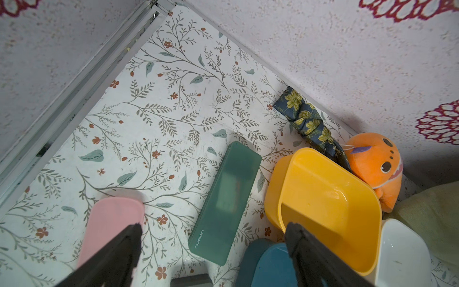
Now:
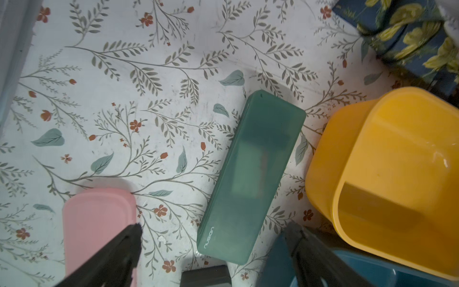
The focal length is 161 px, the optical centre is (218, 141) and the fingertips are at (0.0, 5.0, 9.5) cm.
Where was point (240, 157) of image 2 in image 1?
[223, 182]
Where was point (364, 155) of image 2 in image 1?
[298, 189]
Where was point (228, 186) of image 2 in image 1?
[214, 202]
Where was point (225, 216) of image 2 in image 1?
[211, 224]
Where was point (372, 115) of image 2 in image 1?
[293, 160]
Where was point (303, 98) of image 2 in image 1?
[260, 150]
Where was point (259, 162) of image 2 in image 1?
[235, 187]
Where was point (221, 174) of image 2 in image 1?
[209, 193]
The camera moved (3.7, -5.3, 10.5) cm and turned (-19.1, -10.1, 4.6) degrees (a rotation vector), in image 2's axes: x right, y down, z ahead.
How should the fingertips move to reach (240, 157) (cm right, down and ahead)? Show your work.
Match in image 1: (223, 182)
Lens distortion: small, but non-square pixels can throw off triangulation
Estimated depth ≈ 19.3 cm
Right of the camera = (x - centre x) × depth / focal length = (240 - 218) × 19.3 / 161 = 2.6 cm
Down from the camera = (y - centre y) × depth / focal length = (157 - 141) × 19.3 / 161 = 1.9 cm
From the fingertips = (right, down, depth) - fingertips = (2.6, 1.9, 19.3) - (0.0, 5.0, 9.5) = (2.6, -3.1, 9.8) cm
Between the fingers? no
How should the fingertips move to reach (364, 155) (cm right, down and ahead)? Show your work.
Match in image 1: (298, 189)
Lens distortion: small
Corrected for the turn = (298, 189) rotated by (19.1, 10.1, -4.6) degrees = (335, 128)
Shift in x = 335 - 364 = -29 px
Pixels from centre = 335 - 218 = 117 px
Depth = (focal length × move right - pixels from centre × move ahead) / shift = (161 × 3.7 - 117 × 10.5) / (-29) = (595.7 - 1228.5) / (-29) = -632.8 / (-29) = 21.8 cm
Right of the camera ≈ 20.0 cm
Down from the camera ≈ 1.7 cm
From the fingertips = (right, down, depth) - fingertips = (20.0, 1.7, 21.8) - (0.0, 5.0, 9.5) = (20.0, -3.3, 12.3) cm
Between the fingers? no
